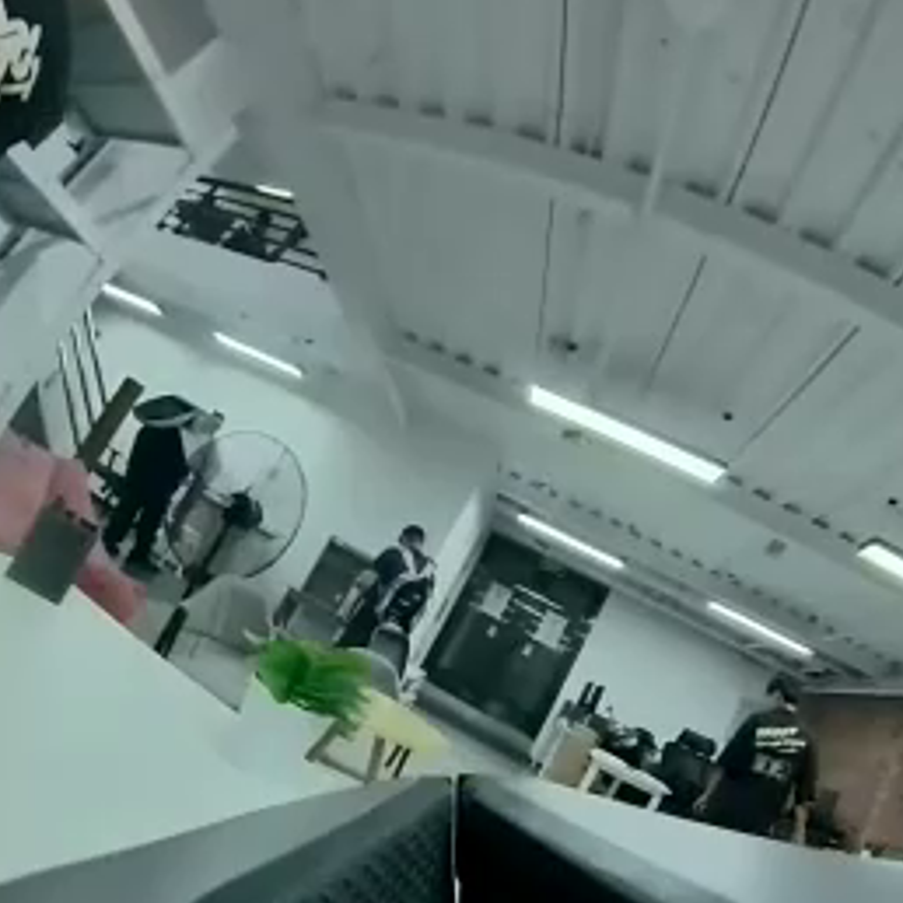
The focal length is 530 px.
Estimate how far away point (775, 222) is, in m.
1.72
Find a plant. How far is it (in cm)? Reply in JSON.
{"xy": [327, 680], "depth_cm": 56.0}
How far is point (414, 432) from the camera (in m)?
4.70
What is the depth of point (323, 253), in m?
2.99
